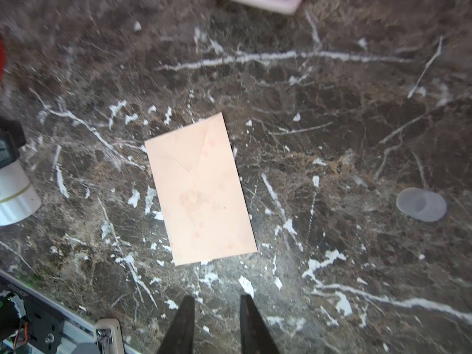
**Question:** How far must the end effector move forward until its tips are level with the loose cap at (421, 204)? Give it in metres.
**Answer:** 0.094m.

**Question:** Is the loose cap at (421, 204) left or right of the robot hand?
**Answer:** Right.

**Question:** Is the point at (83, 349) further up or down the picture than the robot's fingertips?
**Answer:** Down.

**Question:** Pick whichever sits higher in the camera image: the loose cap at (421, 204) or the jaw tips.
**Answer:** The loose cap at (421, 204).

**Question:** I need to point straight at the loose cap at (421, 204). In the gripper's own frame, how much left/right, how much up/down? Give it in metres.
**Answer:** 0.193m to the right; 0.025m down.

